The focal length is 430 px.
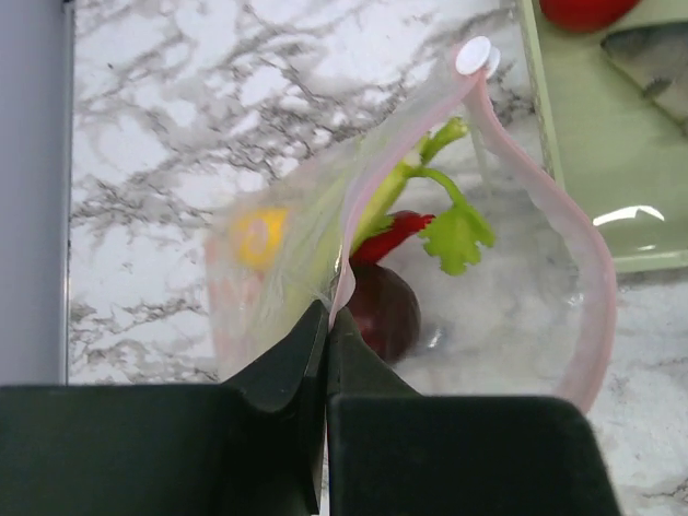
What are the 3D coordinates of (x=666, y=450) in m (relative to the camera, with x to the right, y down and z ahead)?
(0.240, 0.144, 0.312)

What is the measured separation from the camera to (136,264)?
1.585 feet

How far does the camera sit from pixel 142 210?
48.8 cm

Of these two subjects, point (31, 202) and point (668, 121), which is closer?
point (668, 121)

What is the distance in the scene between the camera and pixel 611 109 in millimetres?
345

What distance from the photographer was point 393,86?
0.410 m

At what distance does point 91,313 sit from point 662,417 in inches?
22.30

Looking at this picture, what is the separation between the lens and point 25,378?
0.503 meters

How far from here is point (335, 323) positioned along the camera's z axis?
4.84 inches

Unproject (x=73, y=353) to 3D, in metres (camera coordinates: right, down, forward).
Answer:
(-0.317, 0.112, 0.500)

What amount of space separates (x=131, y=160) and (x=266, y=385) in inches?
19.79

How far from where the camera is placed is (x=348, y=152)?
40.9cm

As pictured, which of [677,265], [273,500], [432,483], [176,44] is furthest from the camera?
[176,44]

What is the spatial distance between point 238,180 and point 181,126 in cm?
10.5

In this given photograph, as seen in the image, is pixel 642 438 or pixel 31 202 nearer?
pixel 642 438

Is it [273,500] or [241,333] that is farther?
[241,333]

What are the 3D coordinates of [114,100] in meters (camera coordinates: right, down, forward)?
(-0.279, -0.192, 0.521)

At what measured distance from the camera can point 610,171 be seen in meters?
0.341

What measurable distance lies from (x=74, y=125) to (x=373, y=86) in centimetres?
38.6

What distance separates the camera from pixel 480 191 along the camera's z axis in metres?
0.374

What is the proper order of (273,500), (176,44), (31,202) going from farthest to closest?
1. (31,202)
2. (176,44)
3. (273,500)

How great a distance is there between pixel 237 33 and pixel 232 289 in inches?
11.12

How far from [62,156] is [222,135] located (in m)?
0.266
